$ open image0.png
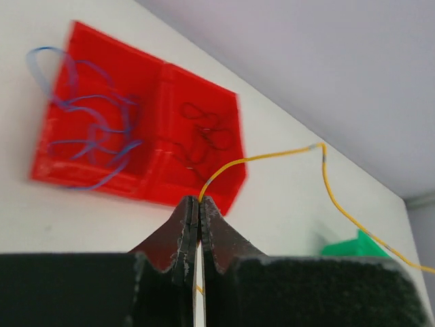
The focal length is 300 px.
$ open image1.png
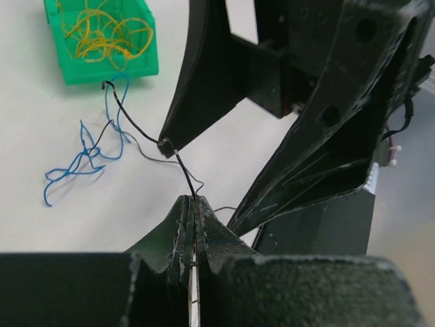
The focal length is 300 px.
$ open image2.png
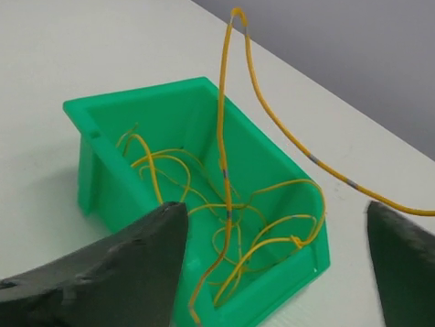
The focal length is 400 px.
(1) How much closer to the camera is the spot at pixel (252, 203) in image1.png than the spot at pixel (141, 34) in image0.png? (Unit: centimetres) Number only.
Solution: 36.8
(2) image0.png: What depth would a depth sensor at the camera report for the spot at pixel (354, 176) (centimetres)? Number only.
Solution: 74.6
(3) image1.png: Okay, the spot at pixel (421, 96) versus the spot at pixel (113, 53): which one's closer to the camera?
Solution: spot at pixel (113, 53)
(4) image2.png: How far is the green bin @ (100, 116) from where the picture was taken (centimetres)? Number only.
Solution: 28.3
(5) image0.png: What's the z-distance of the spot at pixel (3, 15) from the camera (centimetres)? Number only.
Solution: 36.8
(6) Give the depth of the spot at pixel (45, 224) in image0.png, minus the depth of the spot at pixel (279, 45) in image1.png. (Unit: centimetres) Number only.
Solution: 11.5
